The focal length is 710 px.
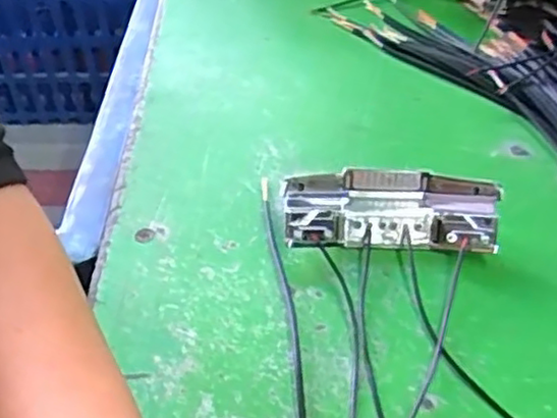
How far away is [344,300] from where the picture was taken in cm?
31.6

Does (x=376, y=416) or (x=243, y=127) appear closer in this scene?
(x=376, y=416)

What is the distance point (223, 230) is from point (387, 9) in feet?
0.773

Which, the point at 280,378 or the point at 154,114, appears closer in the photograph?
the point at 280,378

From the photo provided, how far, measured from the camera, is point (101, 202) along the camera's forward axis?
0.397 m

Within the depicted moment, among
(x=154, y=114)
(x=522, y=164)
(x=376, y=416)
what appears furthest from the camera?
(x=154, y=114)

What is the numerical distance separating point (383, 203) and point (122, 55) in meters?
0.249

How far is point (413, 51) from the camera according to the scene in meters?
0.456

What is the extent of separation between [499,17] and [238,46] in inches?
6.77

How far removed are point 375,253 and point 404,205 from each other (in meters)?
0.028

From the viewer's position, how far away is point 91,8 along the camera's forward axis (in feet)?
3.183

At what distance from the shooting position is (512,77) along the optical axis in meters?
0.414

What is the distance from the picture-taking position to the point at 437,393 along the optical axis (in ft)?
0.919

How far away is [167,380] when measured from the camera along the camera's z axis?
0.939 ft

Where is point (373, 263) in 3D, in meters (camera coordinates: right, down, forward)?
(0.044, 0.025, 0.329)

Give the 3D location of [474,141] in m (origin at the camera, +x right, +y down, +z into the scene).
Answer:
(0.107, -0.037, 0.390)

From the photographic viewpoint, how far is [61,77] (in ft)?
3.419

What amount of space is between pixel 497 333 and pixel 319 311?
0.248ft

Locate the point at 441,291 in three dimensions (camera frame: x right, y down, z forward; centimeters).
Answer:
(7.2, 3.6, 31.5)

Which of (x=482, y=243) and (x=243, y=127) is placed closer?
(x=482, y=243)

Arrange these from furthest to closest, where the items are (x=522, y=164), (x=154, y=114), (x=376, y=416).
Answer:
(x=154, y=114)
(x=522, y=164)
(x=376, y=416)

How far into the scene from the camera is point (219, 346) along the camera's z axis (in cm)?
29.8

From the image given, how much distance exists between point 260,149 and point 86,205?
0.102 m
